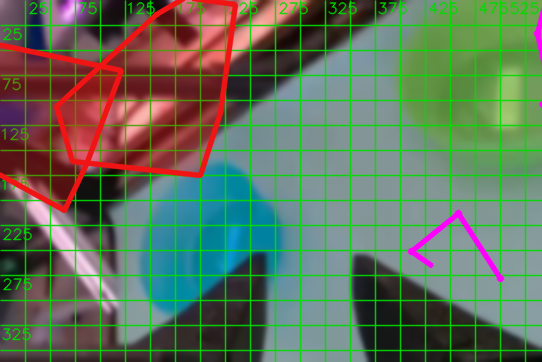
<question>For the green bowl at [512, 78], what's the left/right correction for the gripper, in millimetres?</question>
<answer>right 144</answer>
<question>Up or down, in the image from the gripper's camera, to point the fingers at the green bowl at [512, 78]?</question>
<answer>up</answer>
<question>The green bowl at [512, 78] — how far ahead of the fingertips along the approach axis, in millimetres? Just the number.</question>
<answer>160</answer>
